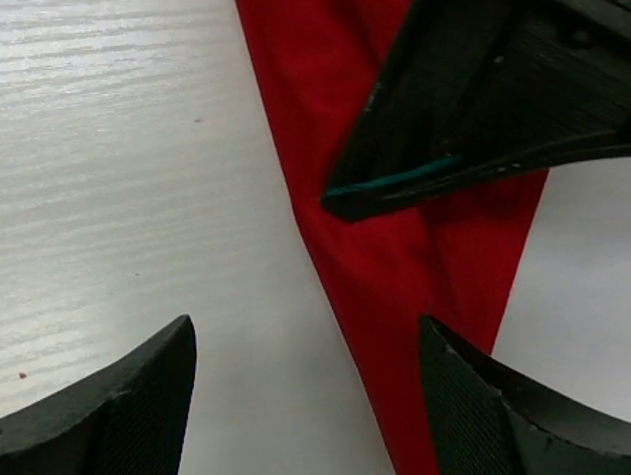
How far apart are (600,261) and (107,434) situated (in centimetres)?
19.3

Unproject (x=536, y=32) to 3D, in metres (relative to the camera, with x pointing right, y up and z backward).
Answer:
(0.052, 0.048, -0.132)

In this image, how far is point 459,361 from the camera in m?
0.112

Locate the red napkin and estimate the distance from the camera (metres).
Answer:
[392,281], 0.185 metres

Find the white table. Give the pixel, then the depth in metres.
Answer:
(43, 124), 0.169 metres

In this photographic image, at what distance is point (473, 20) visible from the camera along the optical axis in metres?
0.135

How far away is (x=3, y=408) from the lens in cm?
16.9

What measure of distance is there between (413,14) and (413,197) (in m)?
0.050

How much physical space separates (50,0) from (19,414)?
0.132m

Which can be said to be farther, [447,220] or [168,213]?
[447,220]

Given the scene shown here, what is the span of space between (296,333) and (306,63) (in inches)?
3.51

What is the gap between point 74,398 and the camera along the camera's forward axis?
9.4 cm

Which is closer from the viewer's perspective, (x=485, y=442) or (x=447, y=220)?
(x=485, y=442)

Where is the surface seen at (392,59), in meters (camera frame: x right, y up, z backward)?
(0.020, 0.046, -0.146)

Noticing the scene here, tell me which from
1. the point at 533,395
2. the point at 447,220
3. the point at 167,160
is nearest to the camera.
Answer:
the point at 533,395

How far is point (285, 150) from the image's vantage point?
18.4 centimetres

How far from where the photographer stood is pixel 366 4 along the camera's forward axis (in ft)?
0.621

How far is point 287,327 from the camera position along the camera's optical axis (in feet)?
0.618

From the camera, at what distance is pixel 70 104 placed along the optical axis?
17.0cm
